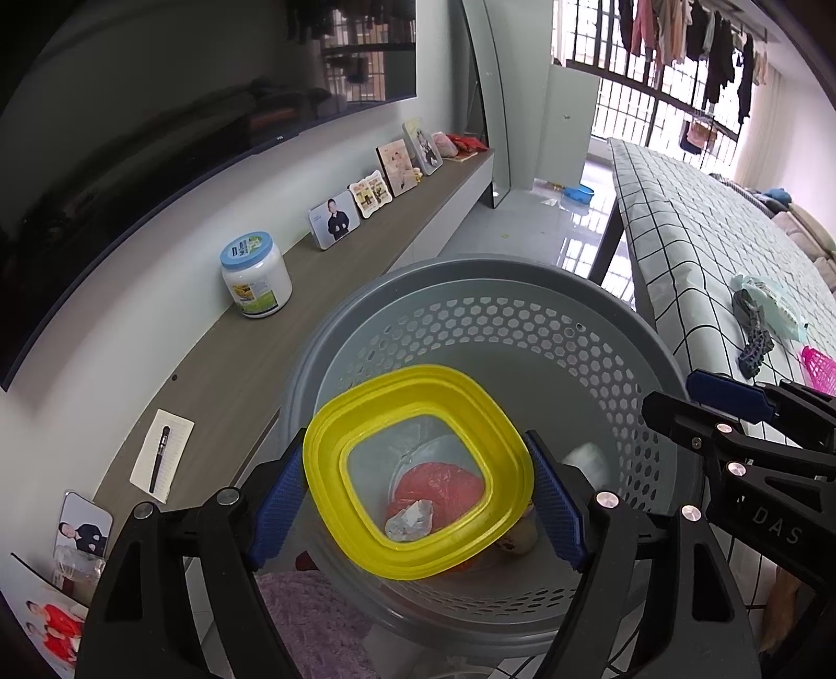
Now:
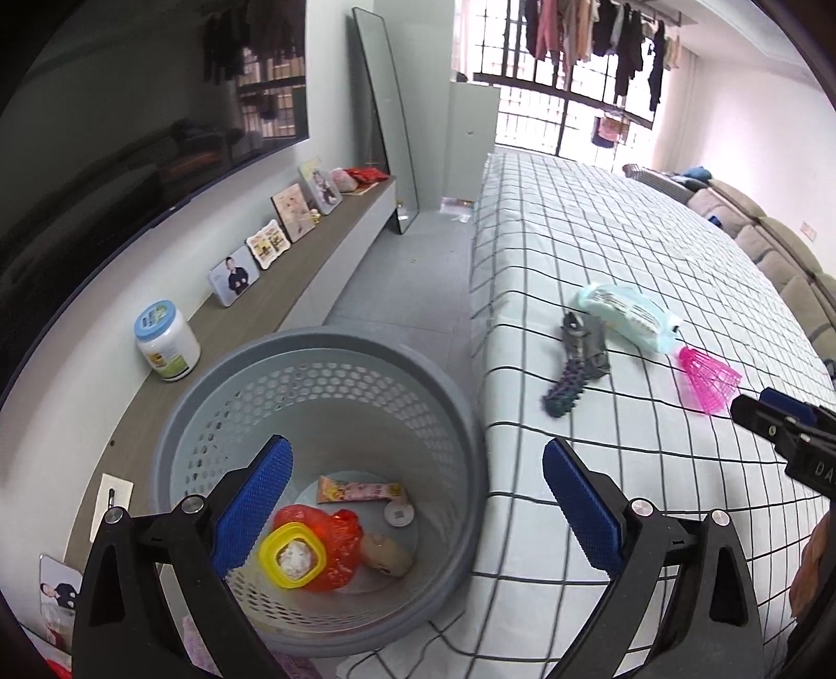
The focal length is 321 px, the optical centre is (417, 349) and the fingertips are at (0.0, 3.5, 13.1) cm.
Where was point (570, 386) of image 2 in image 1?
[757, 351]
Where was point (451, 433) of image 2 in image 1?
[651, 387]
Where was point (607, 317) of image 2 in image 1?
[763, 303]
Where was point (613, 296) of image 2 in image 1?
[765, 285]
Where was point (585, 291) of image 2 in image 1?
[742, 277]
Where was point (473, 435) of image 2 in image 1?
[685, 387]
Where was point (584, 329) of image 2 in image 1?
[757, 306]
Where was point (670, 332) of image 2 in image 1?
[803, 327]
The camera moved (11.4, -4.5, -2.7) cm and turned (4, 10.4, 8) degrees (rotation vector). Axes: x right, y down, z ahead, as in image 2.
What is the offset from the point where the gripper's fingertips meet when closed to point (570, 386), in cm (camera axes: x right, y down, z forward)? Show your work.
Match in image 1: (757, 351)
Lens distortion: too large to triangulate
Depth ~ 20.0 cm
Right of the camera ~ 10.4 cm
Down from the camera ~ 2.5 cm
Offset = (right, down, depth) - fingertips = (10.4, 2.5, 20.0) - (0.0, 3.5, 13.1) = (10.4, -1.0, 6.9) cm
Would closing now pinch that exact spot? no
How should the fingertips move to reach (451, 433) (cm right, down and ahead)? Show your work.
Match in image 1: (651, 387)
Lens distortion: too large to triangulate
Depth ~ 24.3 cm
Right of the camera ~ 2.6 cm
Down from the camera ~ 6.6 cm
Offset = (right, down, depth) - fingertips = (2.6, 6.6, 24.3) - (0.0, 3.5, 13.1) = (2.6, 3.1, 11.2) cm
Would closing now pinch that exact spot? no
